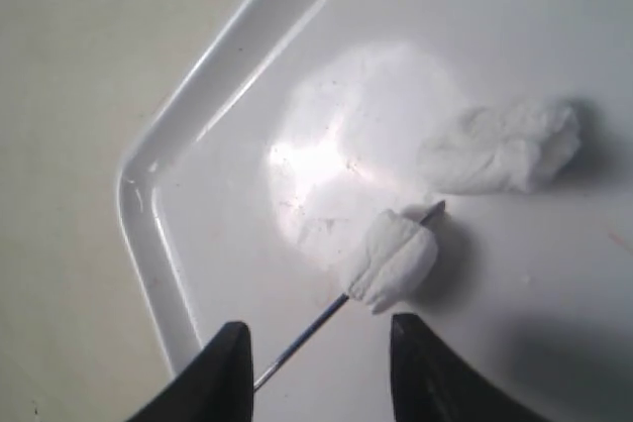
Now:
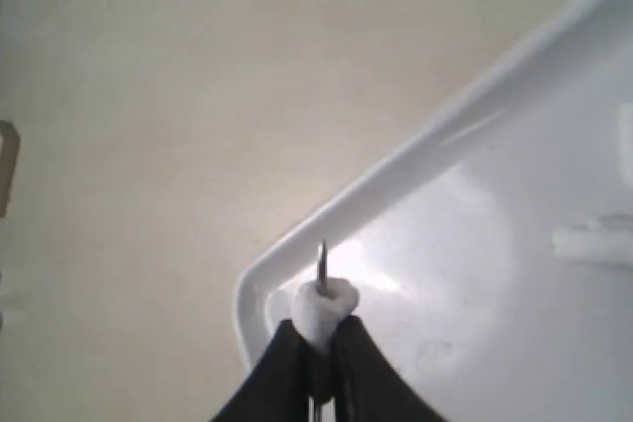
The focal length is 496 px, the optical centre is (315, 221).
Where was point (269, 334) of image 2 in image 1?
[161, 235]
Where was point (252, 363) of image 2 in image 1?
[142, 268]
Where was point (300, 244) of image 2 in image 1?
[175, 123]
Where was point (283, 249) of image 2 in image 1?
[158, 131]
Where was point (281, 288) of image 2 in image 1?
[165, 179]
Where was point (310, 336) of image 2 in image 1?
moved
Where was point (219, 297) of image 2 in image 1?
[112, 199]
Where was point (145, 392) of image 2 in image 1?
[64, 309]
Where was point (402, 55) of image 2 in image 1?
out of view
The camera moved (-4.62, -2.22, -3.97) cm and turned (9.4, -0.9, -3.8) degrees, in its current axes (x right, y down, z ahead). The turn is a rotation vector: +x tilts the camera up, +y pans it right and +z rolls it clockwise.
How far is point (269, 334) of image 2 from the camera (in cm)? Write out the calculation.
Match in image 1: (161, 235)
Lens distortion: small
Corrected for the turn = (161, 235) rotated by (-9.4, 0.9, 3.8) degrees = (164, 307)
Parallax in x = 164 - 269 = -105 px
Pixels from centre = 164 - 315 = -151 px
Depth = (focal length × move right - pixels from centre × move ahead) / parallax = (496 × (-4.62) - (-151) × (-3.97)) / (-105) = (-2291.52 - 599.47) / (-105) = -2890.99 / (-105) = 27.5 cm
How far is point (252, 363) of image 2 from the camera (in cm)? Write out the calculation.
Match in image 1: (142, 268)
Lens distortion: small
Corrected for the turn = (142, 268) rotated by (-9.4, 0.9, 3.8) degrees = (141, 340)
Parallax in x = 141 - 252 = -111 px
Pixels from centre = 141 - 315 = -174 px
Depth = (focal length × move right - pixels from centre × move ahead) / parallax = (496 × (-4.62) - (-174) × (-3.97)) / (-111) = (-2291.52 - 690.78) / (-111) = -2982.3 / (-111) = 26.9 cm
